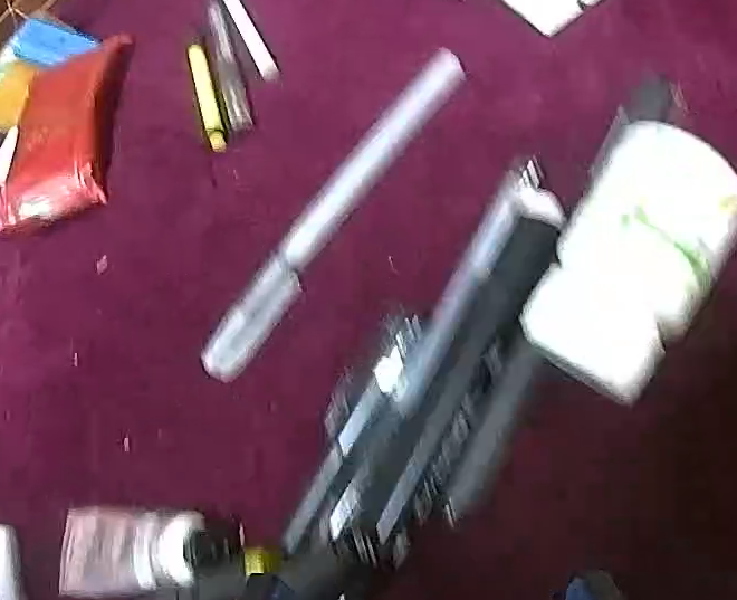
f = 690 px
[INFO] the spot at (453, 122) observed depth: 227 millimeters
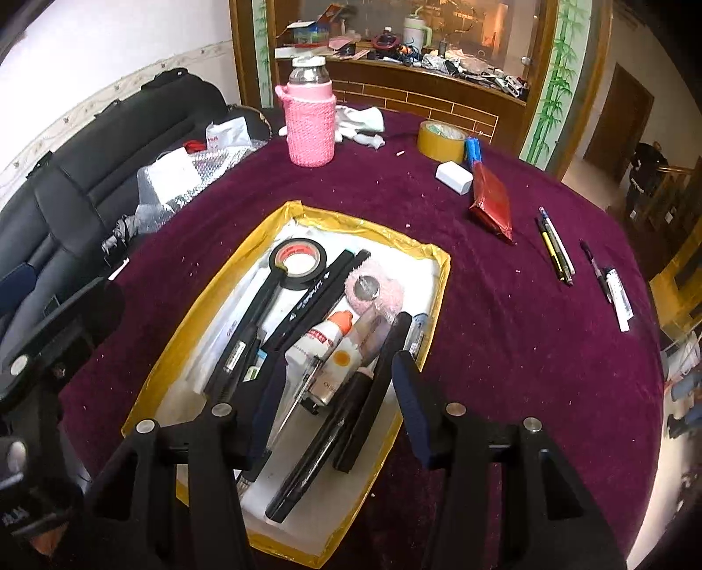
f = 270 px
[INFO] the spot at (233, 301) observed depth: 247 millimeters
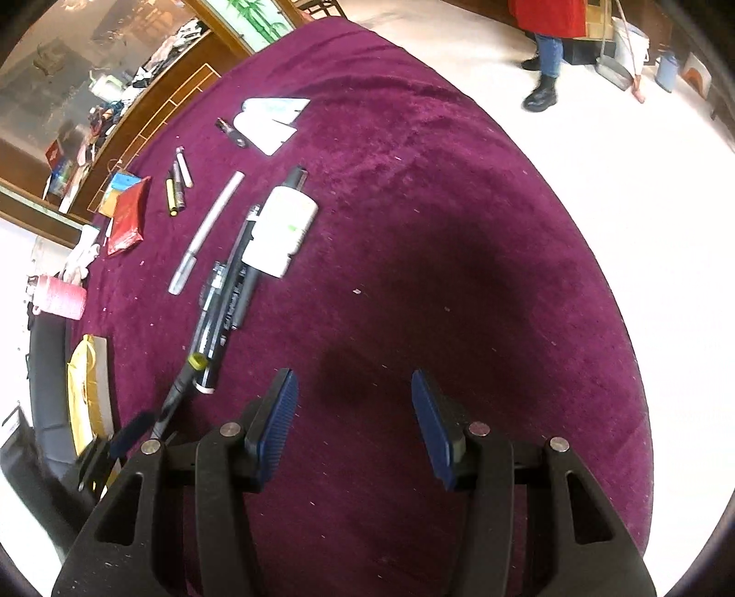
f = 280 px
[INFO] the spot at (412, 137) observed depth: 177 millimeters
